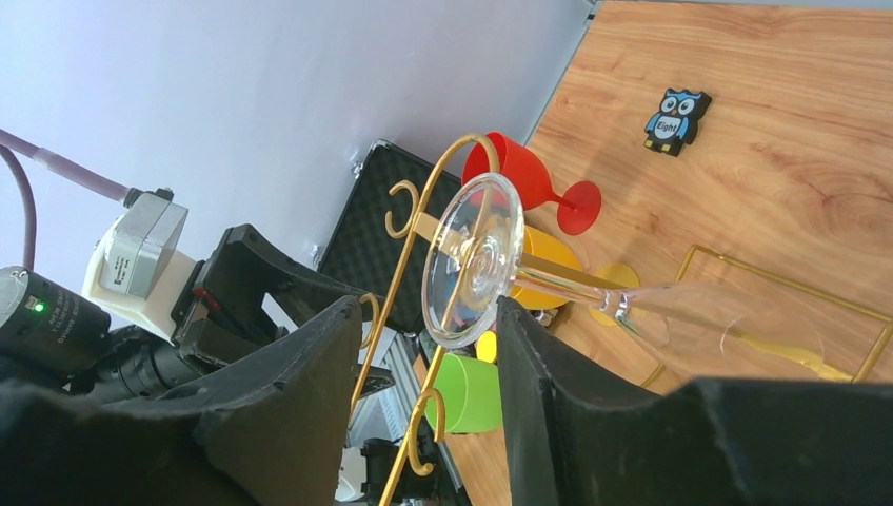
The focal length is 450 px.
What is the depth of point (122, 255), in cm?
22.6
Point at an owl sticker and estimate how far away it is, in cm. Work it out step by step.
Position in the image: (671, 129)
Edges: (658, 111), (696, 130)
Span in pixels = √((696 − 658)² + (130 − 111)²) = 42 px
Real span ≈ 4.8 cm
Depth = focal length × real span / span in pixels = 450 × 4.8 / 42 = 51.4 cm
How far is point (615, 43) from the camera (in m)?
0.627
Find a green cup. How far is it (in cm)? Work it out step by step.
Position in the image: (475, 374)
Edges: (464, 356), (470, 433)
Span in pixels = √((470 − 464)² + (433 − 356)²) = 77 px
Real span ≈ 7.9 cm
Depth = focal length × real span / span in pixels = 450 × 7.9 / 77 = 46.2 cm
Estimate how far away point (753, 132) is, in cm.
43.8
